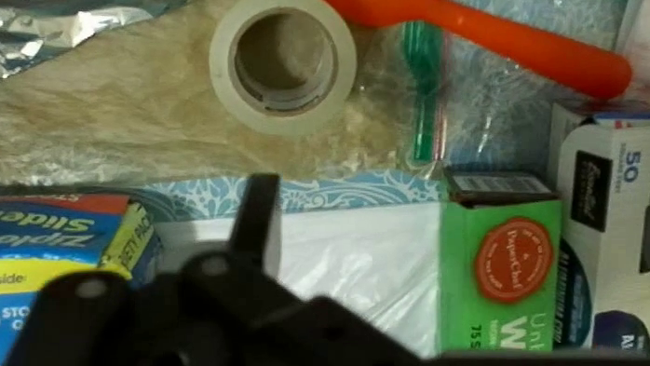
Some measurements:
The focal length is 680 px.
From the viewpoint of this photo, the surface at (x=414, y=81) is 321 mm away.
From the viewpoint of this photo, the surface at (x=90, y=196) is 319 mm away.
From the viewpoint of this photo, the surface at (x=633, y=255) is 283 mm away.
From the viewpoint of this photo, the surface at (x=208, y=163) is 328 mm away.
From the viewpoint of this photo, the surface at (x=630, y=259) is 283 mm away.
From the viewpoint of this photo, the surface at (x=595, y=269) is 284 mm away.
